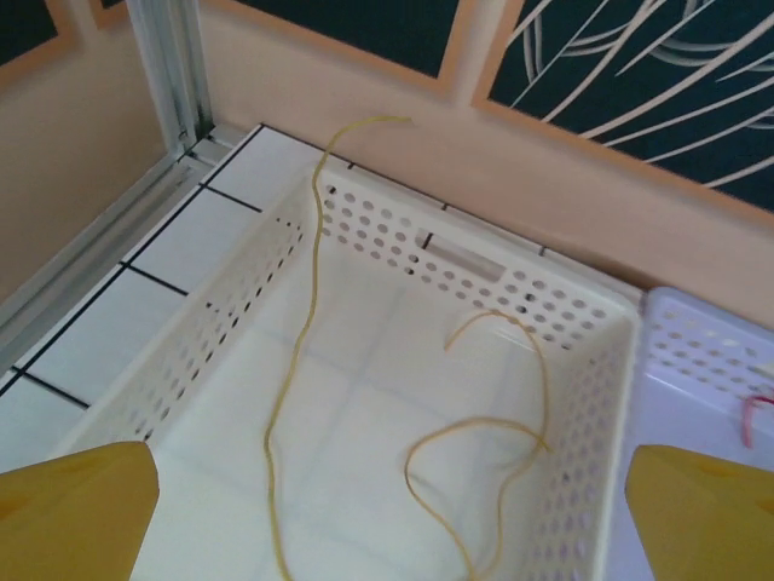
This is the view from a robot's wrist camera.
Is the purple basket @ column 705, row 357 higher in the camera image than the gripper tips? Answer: Yes.
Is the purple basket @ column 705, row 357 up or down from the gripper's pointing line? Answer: It's down in the gripper's frame.
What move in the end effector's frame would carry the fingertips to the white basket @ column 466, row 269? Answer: Shift 5.6 cm to the right, 6.7 cm down and 25.2 cm forward.
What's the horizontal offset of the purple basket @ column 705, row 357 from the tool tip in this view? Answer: My estimate is 23.1 cm to the right.
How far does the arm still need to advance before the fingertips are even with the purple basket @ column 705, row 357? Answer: 22.1 cm forward.
